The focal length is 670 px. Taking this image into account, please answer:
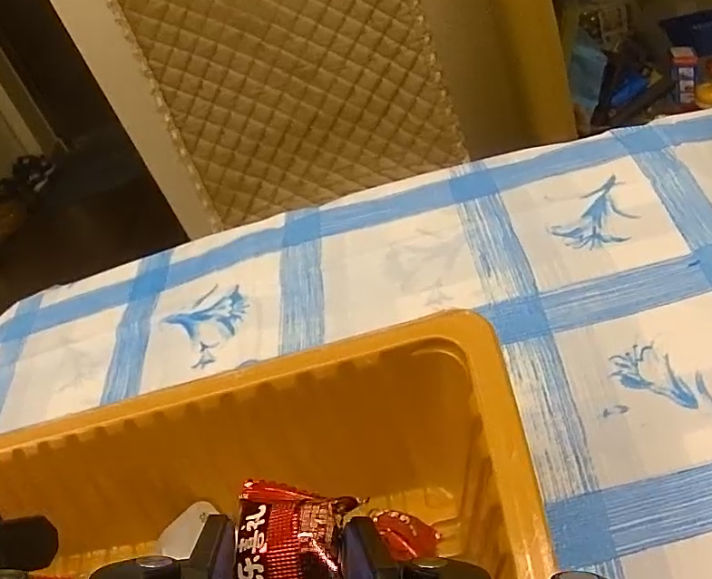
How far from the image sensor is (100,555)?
0.939 feet

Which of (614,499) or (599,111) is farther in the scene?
(599,111)

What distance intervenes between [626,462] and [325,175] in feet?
2.880

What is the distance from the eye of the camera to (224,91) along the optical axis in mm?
989

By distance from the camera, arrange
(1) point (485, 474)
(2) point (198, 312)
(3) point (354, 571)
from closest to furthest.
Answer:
(3) point (354, 571), (1) point (485, 474), (2) point (198, 312)

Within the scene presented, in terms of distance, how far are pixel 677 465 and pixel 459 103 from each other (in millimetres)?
1081

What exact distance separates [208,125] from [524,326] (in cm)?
81.1

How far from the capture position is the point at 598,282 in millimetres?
323

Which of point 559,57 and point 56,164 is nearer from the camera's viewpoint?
point 559,57

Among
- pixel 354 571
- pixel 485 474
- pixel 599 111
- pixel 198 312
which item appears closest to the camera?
pixel 354 571

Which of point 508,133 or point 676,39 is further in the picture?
point 508,133

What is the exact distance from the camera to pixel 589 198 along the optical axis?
1.221 feet

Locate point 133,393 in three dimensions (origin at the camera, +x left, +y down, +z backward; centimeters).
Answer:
(12.6, 5.8, -36.9)

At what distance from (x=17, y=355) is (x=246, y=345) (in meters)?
0.194

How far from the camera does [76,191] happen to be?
2601 mm

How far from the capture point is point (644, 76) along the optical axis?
0.859m

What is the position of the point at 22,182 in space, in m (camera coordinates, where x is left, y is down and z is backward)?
(1.407, -0.489, -2.634)

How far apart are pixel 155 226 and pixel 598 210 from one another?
1979mm

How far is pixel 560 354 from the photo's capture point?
0.978ft

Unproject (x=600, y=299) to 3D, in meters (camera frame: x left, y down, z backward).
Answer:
(-0.119, 0.003, -0.314)

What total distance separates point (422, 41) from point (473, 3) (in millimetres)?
237

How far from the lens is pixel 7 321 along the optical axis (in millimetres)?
478

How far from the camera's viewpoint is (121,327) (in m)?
0.420
